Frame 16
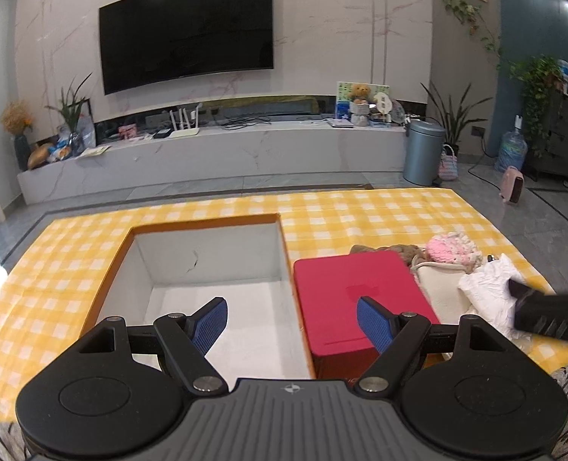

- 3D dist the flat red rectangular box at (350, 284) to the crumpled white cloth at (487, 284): 0.6 feet.
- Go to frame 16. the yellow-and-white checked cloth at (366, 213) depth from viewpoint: 1.9 feet.
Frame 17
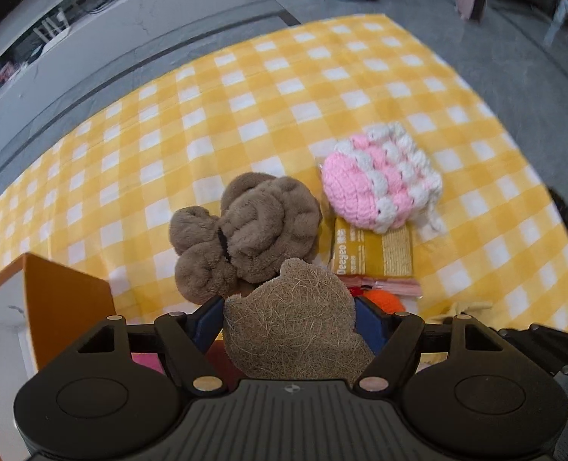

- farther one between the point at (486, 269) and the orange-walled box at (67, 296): The point at (486, 269).
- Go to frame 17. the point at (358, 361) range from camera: 0.4 feet.
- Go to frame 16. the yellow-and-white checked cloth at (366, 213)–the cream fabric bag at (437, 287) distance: 1.0 feet.
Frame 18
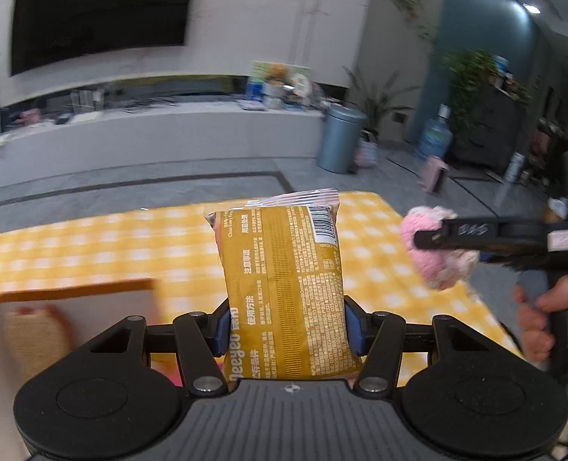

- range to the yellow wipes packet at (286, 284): 0.4 feet.
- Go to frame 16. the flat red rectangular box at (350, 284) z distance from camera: 0.8 feet.
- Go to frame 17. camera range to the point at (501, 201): 0.8 feet.
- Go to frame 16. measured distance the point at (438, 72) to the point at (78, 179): 9.0 feet.
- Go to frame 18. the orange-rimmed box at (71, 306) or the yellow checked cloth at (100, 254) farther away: The yellow checked cloth.
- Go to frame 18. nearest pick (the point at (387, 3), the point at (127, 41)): The point at (127, 41).
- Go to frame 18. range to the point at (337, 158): 5.4 feet.
